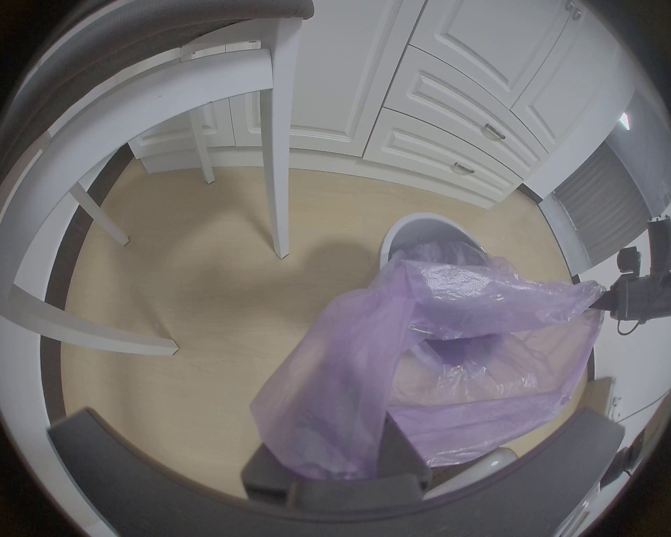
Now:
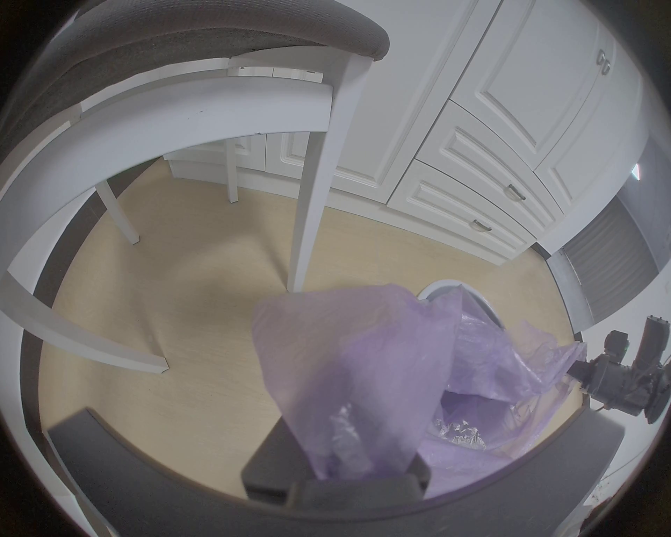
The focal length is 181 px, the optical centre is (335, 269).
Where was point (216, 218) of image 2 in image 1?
[197, 201]
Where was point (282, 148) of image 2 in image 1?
[248, 119]
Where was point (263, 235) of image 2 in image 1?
[244, 207]
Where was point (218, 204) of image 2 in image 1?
[197, 188]
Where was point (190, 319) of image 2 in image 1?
[190, 299]
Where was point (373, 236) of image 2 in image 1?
[353, 190]
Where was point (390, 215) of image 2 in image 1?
[368, 167]
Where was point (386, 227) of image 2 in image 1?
[366, 180]
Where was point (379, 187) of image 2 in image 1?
[352, 141]
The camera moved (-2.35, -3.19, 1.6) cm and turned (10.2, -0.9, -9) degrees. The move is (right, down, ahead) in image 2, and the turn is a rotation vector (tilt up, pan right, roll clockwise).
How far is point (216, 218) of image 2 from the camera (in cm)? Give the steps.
In image 1: (197, 201)
Lens distortion: too large to triangulate
Depth ≈ 46.4 cm
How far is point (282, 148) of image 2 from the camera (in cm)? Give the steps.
In image 1: (248, 119)
Lens distortion: too large to triangulate
Depth ≈ 43.2 cm
